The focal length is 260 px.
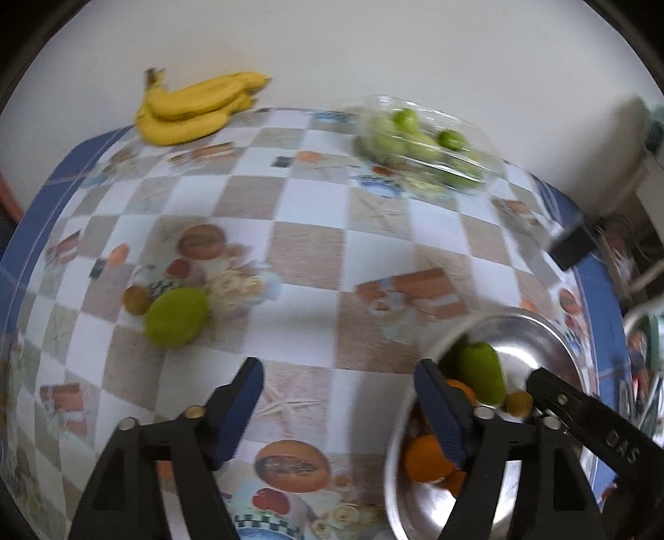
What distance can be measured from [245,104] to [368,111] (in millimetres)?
204

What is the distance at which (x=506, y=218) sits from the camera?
0.918 ft

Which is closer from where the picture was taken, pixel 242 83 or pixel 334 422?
pixel 334 422

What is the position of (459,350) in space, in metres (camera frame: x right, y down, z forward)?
(0.093, 0.044, 0.174)

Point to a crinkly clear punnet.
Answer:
(419,145)

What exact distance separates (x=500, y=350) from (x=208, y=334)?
0.818 feet

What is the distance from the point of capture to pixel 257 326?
0.608 feet

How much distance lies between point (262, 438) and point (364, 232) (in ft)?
0.631

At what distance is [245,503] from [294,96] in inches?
19.87

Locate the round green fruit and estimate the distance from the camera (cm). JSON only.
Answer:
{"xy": [176, 317], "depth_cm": 14.9}

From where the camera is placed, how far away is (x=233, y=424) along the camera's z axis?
6.8cm

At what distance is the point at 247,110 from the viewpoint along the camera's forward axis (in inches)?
12.84

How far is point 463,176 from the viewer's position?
0.843 ft

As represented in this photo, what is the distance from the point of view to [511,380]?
186mm

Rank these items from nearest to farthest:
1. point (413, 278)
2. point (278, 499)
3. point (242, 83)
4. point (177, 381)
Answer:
point (278, 499) → point (177, 381) → point (413, 278) → point (242, 83)

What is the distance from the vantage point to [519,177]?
0.339m

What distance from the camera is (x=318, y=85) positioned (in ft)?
0.993

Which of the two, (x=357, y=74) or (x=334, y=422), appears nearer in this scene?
(x=334, y=422)

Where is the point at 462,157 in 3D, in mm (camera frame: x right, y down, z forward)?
(143, -155, 236)
